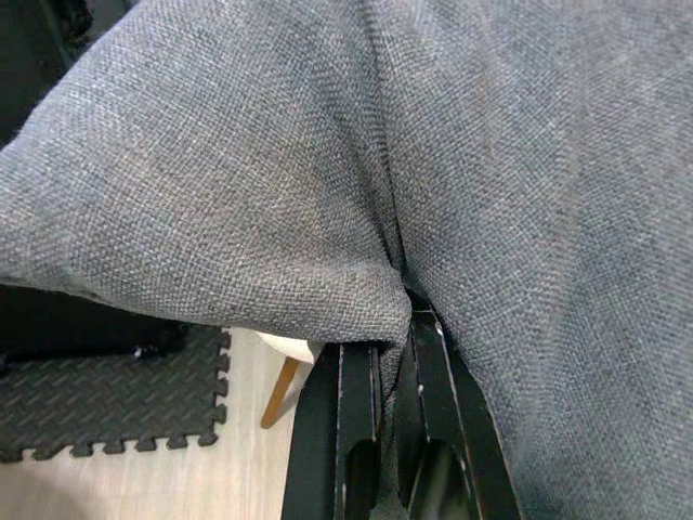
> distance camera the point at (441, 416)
~7.0 cm.
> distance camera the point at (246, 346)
~91.7 cm.
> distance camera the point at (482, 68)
~8.1 cm.
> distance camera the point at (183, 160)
~7.0 cm.
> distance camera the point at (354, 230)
~8.6 cm.
